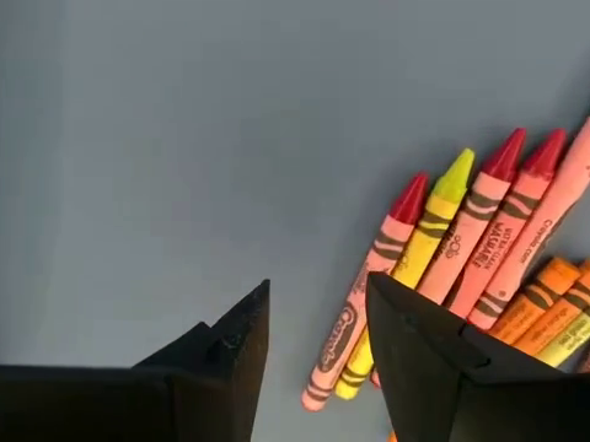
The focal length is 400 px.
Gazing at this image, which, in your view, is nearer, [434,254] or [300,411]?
[434,254]

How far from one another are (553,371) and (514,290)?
0.207 feet

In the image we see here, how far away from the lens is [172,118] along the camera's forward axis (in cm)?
11.7

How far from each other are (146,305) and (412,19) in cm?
12.5

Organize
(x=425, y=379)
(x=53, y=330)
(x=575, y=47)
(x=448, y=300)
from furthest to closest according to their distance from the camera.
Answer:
1. (x=53, y=330)
2. (x=448, y=300)
3. (x=575, y=47)
4. (x=425, y=379)

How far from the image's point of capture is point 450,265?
0.116 metres

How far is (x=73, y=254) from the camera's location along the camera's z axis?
13.9 cm

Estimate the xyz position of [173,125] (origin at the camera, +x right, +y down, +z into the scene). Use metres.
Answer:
(-0.036, -0.028, 0.118)

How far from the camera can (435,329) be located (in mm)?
72

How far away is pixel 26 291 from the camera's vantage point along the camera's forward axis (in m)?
0.148

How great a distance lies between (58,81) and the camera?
0.117 metres

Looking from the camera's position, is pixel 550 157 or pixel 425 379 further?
pixel 550 157

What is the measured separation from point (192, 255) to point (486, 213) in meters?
0.092

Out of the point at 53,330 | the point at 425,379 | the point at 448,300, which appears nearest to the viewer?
the point at 425,379

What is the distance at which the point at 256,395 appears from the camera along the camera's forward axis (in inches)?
2.69

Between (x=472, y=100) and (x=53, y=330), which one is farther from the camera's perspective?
(x=53, y=330)

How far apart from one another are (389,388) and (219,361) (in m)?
0.048

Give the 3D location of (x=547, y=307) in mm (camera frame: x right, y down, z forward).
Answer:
(75, 26, 119)

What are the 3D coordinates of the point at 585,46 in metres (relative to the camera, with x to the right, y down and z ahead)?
(0.072, -0.043, 0.100)

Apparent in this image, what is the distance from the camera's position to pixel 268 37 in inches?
4.19

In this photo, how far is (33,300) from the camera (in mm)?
149

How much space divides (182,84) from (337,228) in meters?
0.063

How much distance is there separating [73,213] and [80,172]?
0.051ft
